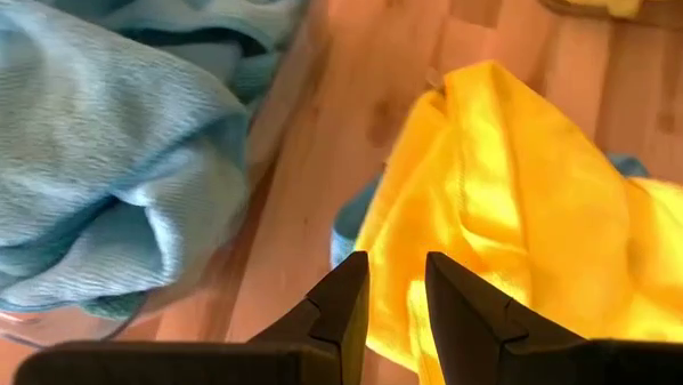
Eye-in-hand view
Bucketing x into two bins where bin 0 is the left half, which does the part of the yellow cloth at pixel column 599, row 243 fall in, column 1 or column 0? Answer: Column 1
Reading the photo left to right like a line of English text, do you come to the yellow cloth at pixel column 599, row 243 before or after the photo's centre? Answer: After
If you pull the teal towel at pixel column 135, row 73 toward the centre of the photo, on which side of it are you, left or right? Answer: Right
